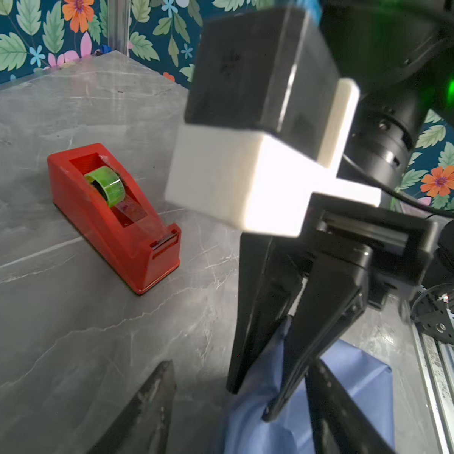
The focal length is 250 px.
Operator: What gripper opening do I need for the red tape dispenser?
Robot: 7.5 centimeters
